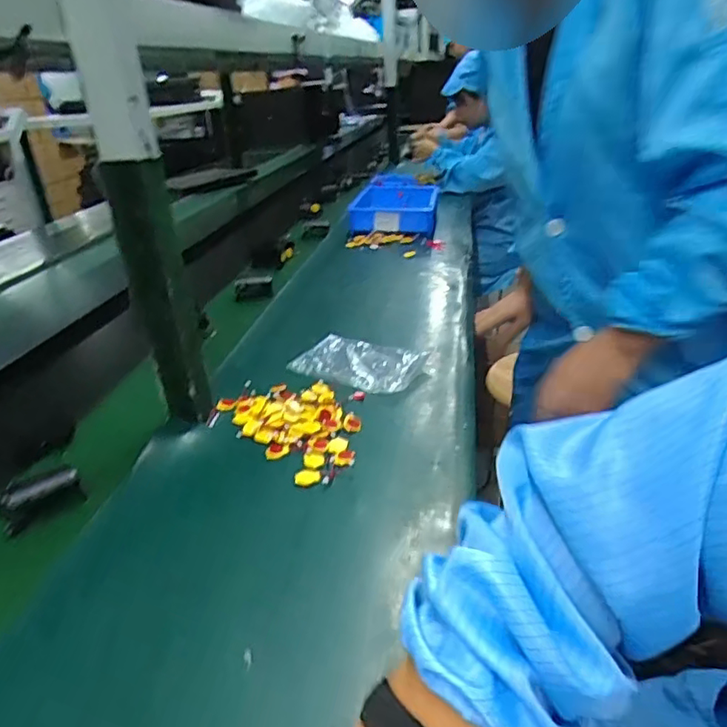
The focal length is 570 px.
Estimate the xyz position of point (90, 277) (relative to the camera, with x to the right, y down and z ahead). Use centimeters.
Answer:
(-95.6, -30.2, 201.2)

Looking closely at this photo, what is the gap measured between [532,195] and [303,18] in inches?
38.11

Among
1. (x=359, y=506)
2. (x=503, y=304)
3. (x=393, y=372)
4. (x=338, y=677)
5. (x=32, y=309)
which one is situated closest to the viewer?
(x=338, y=677)

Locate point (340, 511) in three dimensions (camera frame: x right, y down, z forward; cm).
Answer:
(-2.2, 14.1, 54.6)

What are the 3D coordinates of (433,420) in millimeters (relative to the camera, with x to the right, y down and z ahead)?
(82, 67, 676)

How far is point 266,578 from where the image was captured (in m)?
0.477

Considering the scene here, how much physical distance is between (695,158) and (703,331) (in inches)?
7.03

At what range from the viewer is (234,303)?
112.0cm

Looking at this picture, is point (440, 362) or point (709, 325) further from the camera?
point (440, 362)

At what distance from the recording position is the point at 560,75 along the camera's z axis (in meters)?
0.626

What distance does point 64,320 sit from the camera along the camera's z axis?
2.080 m

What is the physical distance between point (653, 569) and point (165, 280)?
528 millimetres

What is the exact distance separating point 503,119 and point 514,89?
99mm

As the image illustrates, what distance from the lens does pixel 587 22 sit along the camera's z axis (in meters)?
0.528

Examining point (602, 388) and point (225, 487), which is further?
point (602, 388)

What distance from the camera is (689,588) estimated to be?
230 mm

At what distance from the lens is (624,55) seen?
54.3cm

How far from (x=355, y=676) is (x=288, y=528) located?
0.546 feet

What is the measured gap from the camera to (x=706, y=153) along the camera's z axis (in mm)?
526

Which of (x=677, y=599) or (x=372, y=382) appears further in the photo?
(x=372, y=382)

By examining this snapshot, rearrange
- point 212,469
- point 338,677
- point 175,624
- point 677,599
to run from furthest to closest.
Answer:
point 212,469
point 175,624
point 338,677
point 677,599

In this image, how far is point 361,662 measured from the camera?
40.3 cm

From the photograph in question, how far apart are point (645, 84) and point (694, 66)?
1.66 inches
